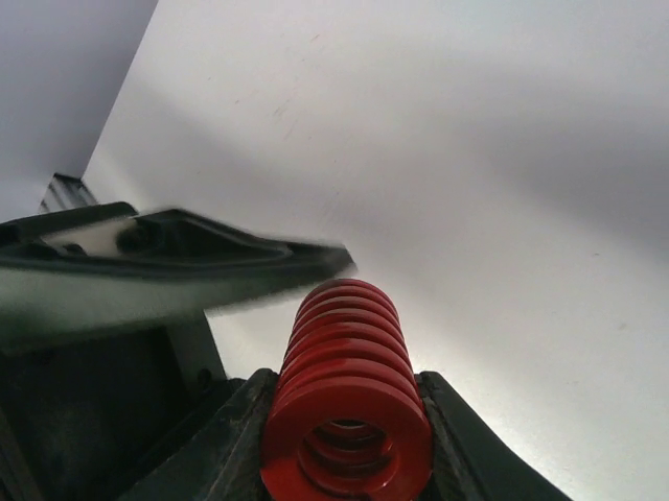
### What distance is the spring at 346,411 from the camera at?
7.0 centimeters

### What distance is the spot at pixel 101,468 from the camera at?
11.3 centimeters

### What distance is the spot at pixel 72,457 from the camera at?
10.6 centimeters

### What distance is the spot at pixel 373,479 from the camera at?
7.7 centimeters

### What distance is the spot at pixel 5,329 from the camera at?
9.0 centimeters

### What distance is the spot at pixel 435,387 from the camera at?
7.8 centimeters

